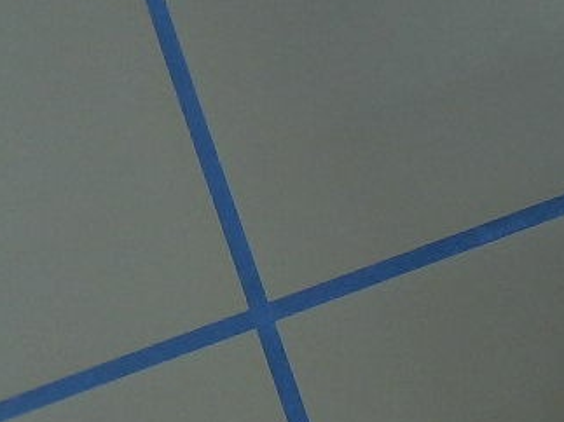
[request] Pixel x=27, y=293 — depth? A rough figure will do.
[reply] About 0.43 m.
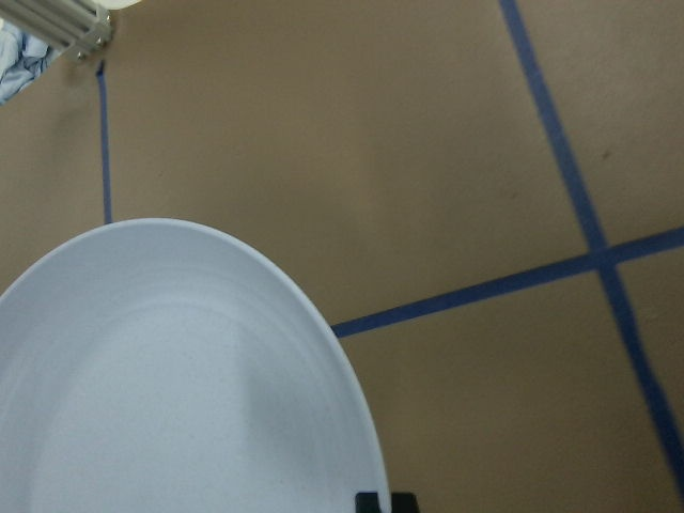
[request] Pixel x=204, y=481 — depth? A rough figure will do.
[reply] About 0.19 m.
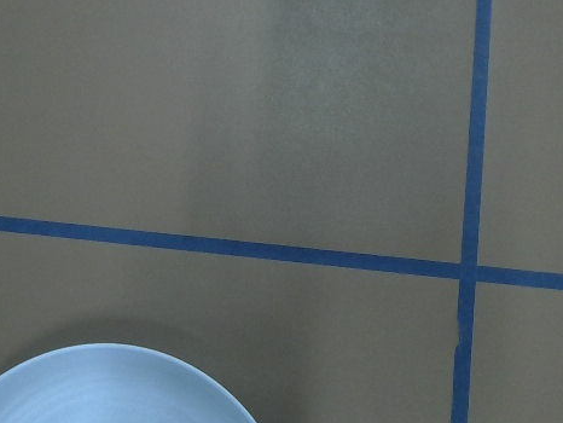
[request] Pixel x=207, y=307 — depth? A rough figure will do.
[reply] About 0.36 m.
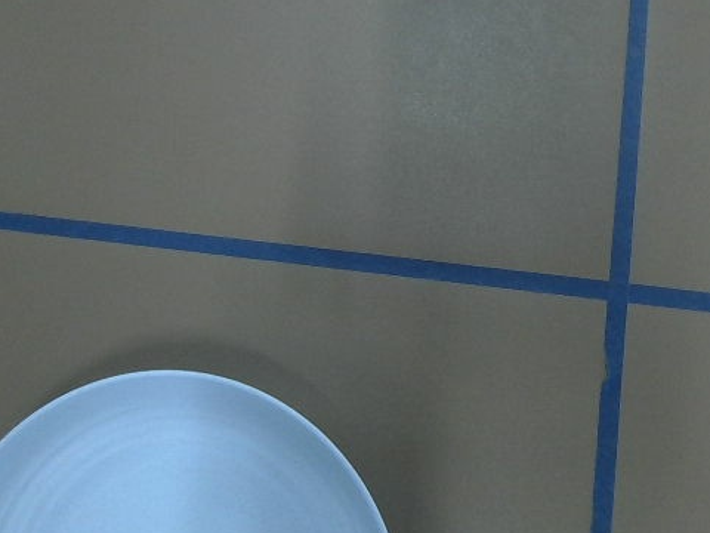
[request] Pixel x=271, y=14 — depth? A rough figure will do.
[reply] About 0.39 m.
